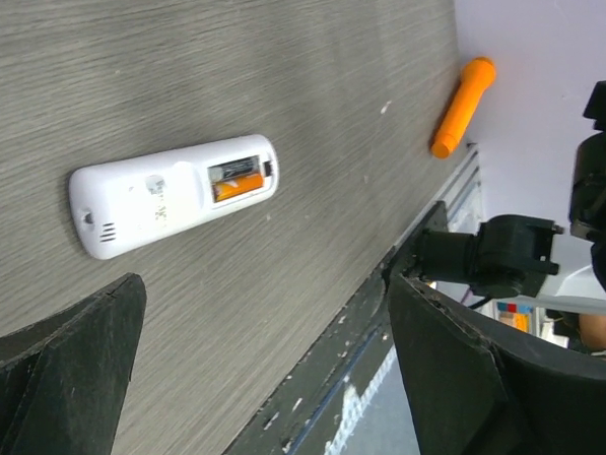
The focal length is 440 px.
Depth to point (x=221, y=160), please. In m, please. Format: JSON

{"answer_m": 0.26}

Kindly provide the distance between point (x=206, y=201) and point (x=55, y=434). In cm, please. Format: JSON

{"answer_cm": 17}

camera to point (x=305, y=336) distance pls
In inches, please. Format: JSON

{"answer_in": 15}

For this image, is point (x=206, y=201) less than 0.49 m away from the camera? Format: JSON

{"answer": true}

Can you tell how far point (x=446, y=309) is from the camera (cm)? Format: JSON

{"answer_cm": 11}

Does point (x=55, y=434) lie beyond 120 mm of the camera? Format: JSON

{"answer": false}

